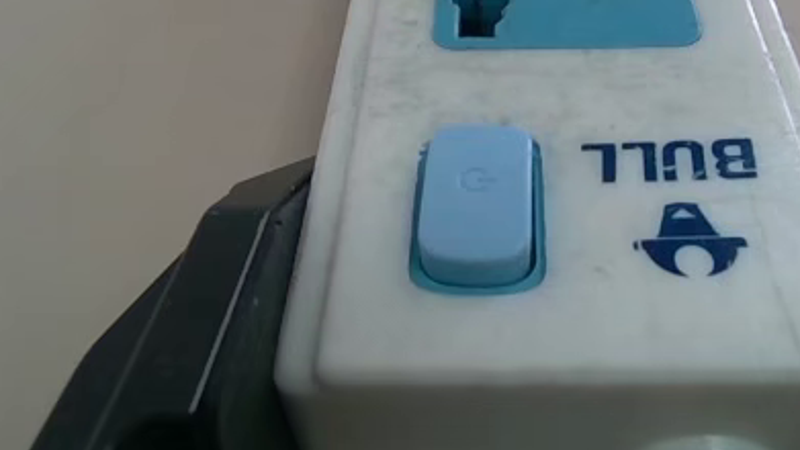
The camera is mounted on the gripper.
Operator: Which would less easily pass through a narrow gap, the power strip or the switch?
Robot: the power strip
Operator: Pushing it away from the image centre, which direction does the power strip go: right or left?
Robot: right
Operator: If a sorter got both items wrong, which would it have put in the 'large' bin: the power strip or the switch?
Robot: the switch
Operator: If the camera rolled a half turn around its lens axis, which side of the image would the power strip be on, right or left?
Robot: left
